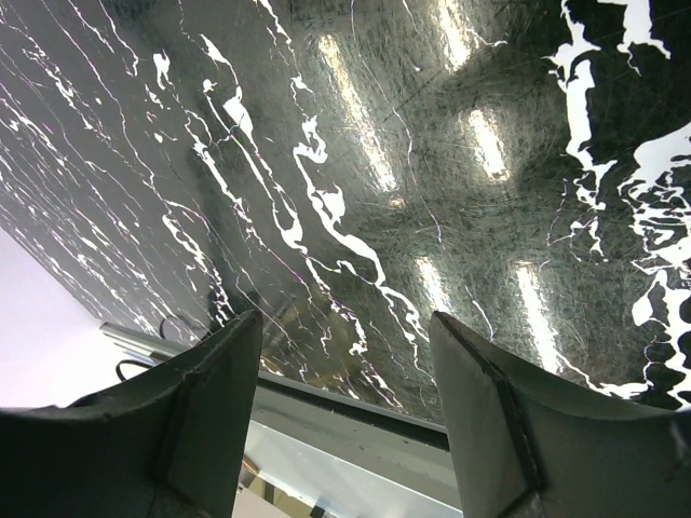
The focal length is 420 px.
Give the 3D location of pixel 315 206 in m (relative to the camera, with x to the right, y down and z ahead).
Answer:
(-0.018, -0.030, 0.219)

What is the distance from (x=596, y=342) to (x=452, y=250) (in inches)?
2.90

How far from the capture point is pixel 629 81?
0.11 m

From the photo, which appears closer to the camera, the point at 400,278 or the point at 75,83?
the point at 400,278

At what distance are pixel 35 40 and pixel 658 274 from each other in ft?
1.13

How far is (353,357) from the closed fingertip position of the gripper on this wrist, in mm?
176

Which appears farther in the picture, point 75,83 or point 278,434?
point 278,434

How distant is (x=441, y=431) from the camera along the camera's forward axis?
1.097ft

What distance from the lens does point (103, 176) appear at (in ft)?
1.10

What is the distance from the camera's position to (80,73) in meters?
0.25

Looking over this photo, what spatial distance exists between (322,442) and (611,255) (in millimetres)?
447

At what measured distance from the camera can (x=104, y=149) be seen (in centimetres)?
30.1

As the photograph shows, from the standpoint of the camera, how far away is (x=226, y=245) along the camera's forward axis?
0.30 meters

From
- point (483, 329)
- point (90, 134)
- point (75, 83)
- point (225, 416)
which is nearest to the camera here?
point (225, 416)

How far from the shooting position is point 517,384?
0.267 feet

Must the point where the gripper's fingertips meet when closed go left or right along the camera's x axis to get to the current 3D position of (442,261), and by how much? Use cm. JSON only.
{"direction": "right", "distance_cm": 4.5}

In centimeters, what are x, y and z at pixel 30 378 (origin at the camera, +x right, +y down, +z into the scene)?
(-57.1, 20.5, 74.8)

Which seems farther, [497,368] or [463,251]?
[463,251]

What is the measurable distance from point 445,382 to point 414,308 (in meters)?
0.11

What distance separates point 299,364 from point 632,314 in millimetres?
281

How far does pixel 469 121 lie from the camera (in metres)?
0.14

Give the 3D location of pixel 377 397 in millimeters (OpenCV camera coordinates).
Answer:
(23, 110, 347)

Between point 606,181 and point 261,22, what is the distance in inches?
5.37

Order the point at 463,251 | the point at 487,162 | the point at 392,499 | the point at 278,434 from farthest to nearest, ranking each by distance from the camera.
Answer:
the point at 278,434, the point at 392,499, the point at 463,251, the point at 487,162

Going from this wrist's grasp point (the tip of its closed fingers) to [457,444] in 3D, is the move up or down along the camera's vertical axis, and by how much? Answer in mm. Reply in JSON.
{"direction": "down", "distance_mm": 29}

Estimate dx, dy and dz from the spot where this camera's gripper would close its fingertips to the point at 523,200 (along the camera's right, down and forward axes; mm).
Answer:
(65, -43, 5)

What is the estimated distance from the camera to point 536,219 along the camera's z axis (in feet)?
0.52
